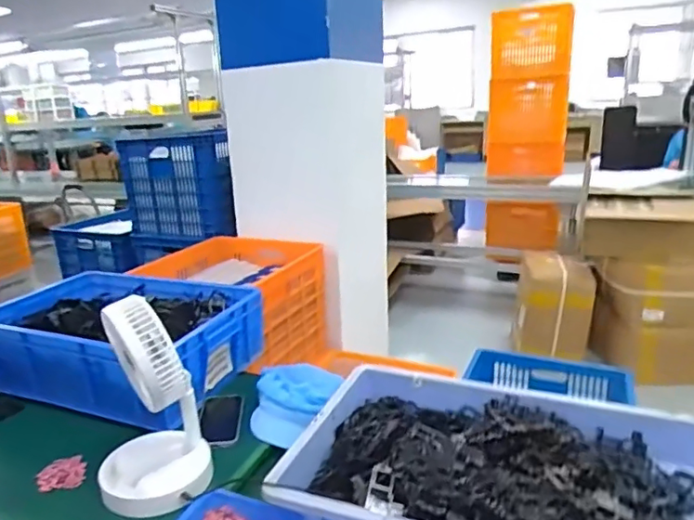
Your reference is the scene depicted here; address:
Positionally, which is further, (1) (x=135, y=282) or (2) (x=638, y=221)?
(2) (x=638, y=221)

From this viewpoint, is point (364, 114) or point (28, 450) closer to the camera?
point (28, 450)

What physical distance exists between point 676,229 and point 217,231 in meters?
1.861

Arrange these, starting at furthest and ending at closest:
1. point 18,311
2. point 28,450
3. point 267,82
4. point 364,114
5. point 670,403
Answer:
point 670,403, point 364,114, point 267,82, point 18,311, point 28,450

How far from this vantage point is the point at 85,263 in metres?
2.247

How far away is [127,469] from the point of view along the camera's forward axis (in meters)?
0.798

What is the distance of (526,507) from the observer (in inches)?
26.78

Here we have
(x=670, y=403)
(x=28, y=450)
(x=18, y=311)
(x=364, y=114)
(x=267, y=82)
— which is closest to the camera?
(x=28, y=450)

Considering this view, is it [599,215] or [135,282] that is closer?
[135,282]

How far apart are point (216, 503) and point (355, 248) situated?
1.388 m

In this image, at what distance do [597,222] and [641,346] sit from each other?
1.912ft

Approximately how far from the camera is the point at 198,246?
1929 mm

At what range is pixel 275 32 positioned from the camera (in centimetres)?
188.3

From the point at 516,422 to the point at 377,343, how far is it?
1473 millimetres

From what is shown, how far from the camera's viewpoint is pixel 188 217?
79.87 inches

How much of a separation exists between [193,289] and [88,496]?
1.682ft

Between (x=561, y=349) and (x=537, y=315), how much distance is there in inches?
7.31

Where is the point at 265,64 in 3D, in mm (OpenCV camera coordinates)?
(-280, -665, 1872)

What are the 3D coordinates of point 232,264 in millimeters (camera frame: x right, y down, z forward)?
(-412, 15, 1967)

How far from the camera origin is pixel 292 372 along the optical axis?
1051mm

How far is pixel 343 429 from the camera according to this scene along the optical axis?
0.883 meters

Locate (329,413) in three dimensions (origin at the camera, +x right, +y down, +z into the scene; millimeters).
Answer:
(-29, 242, 876)

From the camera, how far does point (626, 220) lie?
253.7 cm
